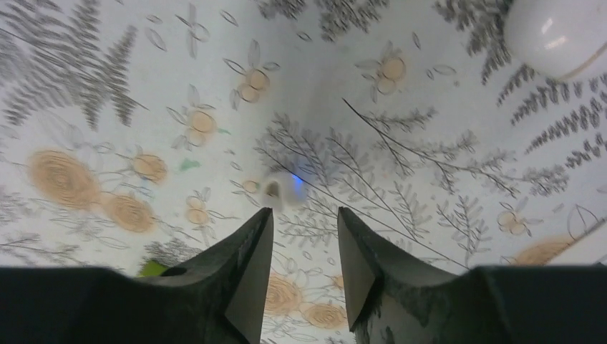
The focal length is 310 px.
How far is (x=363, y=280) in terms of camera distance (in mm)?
82

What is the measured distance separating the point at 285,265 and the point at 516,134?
0.147 metres

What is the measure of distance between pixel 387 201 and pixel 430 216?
0.086 feet

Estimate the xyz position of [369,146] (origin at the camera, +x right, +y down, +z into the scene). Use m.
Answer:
(0.031, -0.014, 0.154)

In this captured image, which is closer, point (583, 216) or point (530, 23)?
point (530, 23)

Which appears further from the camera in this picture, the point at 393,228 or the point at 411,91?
the point at 393,228

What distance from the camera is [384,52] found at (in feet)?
0.434

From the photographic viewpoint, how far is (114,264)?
0.212 m

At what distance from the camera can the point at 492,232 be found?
0.568 feet

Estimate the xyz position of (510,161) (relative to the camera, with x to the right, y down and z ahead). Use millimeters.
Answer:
(101, -7, 152)

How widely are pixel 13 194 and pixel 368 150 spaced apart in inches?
8.48

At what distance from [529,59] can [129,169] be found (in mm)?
196

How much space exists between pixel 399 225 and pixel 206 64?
0.430 ft

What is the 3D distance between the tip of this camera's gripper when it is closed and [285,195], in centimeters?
2.6

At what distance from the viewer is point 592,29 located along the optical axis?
0.335ft

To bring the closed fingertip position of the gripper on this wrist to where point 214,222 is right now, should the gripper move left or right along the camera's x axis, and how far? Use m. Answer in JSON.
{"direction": "left", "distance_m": 0.055}

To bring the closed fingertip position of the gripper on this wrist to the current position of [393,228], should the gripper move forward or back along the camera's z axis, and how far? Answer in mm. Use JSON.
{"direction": "forward", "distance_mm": 28}

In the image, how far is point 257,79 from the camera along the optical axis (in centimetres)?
14.2

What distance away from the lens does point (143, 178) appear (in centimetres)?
17.5

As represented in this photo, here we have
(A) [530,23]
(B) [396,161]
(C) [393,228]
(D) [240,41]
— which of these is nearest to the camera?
(A) [530,23]

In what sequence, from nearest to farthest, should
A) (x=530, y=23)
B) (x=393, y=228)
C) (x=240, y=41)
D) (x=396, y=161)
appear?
(x=530, y=23), (x=240, y=41), (x=396, y=161), (x=393, y=228)

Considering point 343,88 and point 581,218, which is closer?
point 343,88

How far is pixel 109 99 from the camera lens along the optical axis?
15.3 centimetres

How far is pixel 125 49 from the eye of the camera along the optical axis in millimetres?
140

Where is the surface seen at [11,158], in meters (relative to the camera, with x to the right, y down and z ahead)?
(-0.169, -0.010, 0.176)

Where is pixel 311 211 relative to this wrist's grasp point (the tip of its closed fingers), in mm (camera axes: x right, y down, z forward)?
(4, 2, 27)

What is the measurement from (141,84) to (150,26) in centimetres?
2.8
